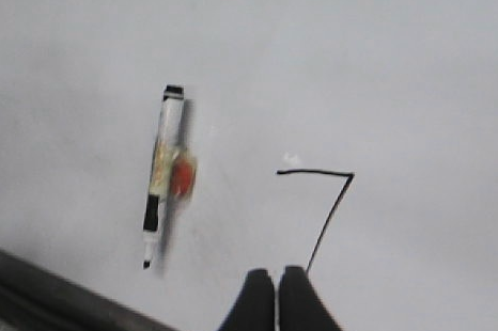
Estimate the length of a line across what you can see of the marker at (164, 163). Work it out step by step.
True span ≈ 13.9 cm
Edges: (147, 267), (177, 86)
Span in pixels = √((177 - 147)² + (267 - 86)²) = 183 px
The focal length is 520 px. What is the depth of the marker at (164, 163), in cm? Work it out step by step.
Depth = focal length · true span / span in pixels = 520 · 13.9 / 183 = 39.5 cm
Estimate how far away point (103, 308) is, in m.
0.45
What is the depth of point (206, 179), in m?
0.40
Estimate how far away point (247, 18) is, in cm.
37.6
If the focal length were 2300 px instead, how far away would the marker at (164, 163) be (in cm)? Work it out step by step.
Depth = focal length · true span / span in pixels = 2300 · 13.9 / 183 = 174.7 cm
